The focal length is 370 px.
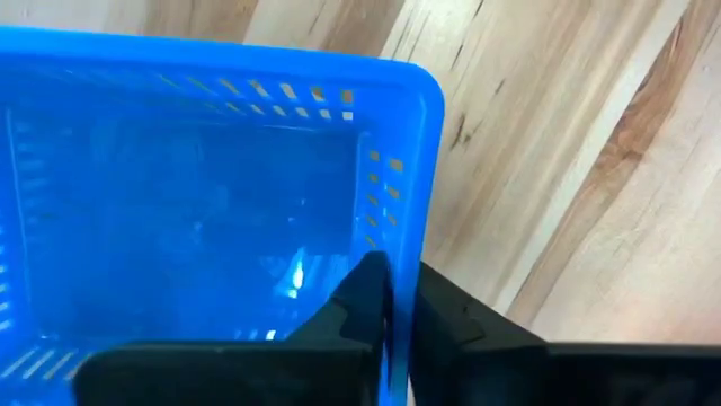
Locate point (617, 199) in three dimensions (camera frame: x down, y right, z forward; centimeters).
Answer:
(-0.3, 9.8, 13.9)

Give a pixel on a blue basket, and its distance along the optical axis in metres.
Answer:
(214,203), 0.132 metres

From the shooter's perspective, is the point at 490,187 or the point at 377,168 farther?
the point at 490,187

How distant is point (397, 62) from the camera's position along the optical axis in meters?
0.07

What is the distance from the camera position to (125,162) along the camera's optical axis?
12.7 centimetres

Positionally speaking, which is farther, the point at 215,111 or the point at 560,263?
the point at 560,263

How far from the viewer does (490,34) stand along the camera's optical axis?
0.12 meters

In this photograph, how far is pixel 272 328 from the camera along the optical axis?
0.14 metres

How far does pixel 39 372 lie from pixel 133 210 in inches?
2.76

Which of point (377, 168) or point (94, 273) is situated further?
point (94, 273)

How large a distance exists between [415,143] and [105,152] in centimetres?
11.3

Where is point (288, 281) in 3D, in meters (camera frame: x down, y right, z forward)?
(0.029, -0.029, 0.140)

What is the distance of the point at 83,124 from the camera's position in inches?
4.86

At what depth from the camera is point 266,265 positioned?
13.8cm

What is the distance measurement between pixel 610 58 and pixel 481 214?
0.232 feet

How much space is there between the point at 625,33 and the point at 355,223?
0.12 meters

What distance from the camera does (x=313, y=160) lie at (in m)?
0.13

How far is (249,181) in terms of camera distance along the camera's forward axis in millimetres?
131
